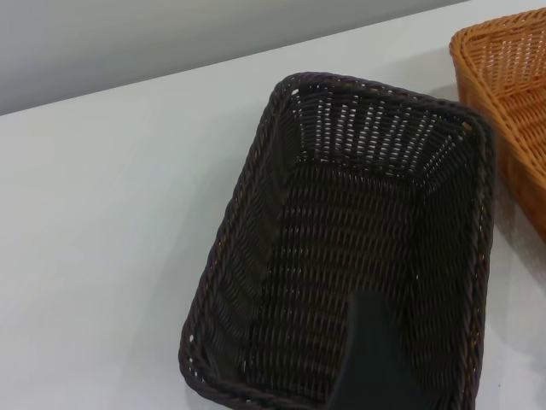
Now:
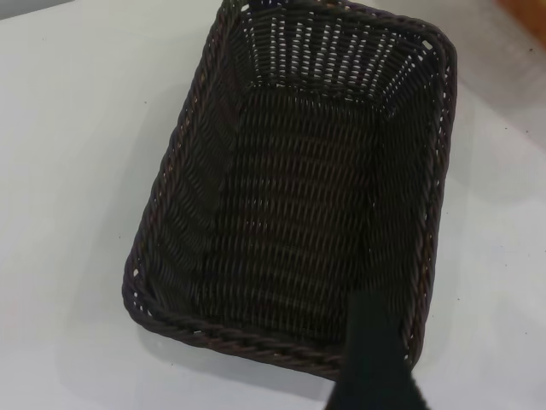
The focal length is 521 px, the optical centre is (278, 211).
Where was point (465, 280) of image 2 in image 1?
[512, 356]
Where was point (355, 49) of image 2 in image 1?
[397, 129]
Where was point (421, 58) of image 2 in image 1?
[460, 138]
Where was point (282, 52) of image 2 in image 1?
[327, 130]
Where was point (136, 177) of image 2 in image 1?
[187, 245]
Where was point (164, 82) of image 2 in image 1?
[215, 157]
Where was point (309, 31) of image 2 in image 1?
[353, 112]
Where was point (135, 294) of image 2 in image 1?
[190, 359]
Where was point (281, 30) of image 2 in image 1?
[327, 111]
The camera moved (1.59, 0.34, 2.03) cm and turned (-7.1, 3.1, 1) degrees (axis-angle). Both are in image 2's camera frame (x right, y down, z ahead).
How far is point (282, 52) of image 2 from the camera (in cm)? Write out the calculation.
In image 1: (327, 130)
Lens distortion: small
Without the rotation = (327, 130) rotated by (7.1, -3.1, -1) degrees = (298, 62)
Parallax in x = 298 - 282 = 16 px
Pixels from centre = 298 - 278 = 20 px
Depth = (focal length * move right - pixels from centre * move ahead) / parallax = (521 * 1.59 - 20 * 2.03) / 16 = (828.39 - 40.6) / 16 = 787.79 / 16 = 49.2 cm
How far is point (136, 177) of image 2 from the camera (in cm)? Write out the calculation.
In image 1: (187, 245)
Lens distortion: small
Without the rotation = (187, 245) rotated by (7.1, -3.1, -1) degrees = (158, 182)
Parallax in x = 158 - 136 = 22 px
Pixels from centre = 158 - 278 = -120 px
Depth = (focal length * move right - pixels from centre * move ahead) / parallax = (521 * 1.59 - (-120) * 2.03) / 22 = (828.39 - (-243.6)) / 22 = 1071.99 / 22 = 48.7 cm
